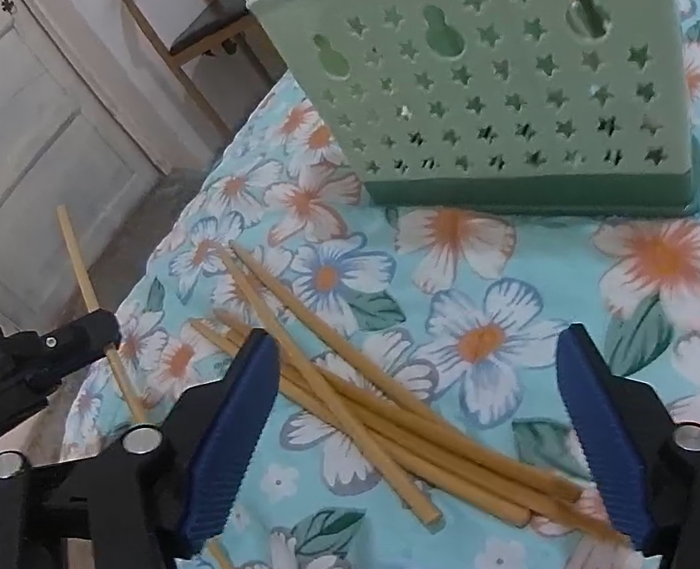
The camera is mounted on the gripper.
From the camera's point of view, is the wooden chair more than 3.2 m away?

no

